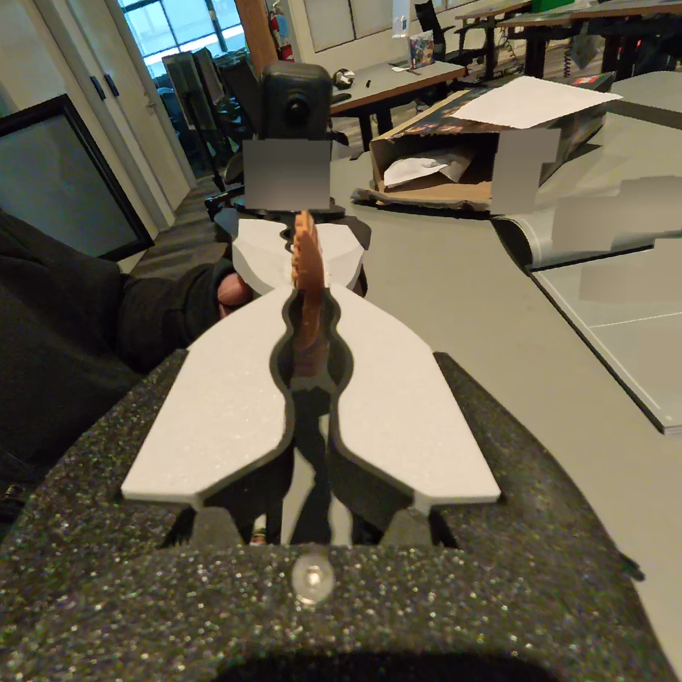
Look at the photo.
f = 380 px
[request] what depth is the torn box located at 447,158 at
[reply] approximately 58.3 cm
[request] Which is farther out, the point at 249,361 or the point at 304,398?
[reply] the point at 304,398
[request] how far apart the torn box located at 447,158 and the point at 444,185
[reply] approximately 4.0 cm
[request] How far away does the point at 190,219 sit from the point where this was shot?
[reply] approximately 326.6 cm
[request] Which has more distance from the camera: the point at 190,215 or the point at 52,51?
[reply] the point at 190,215
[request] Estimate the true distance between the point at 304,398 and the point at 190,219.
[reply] approximately 342.6 cm
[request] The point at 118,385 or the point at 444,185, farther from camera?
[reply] the point at 444,185
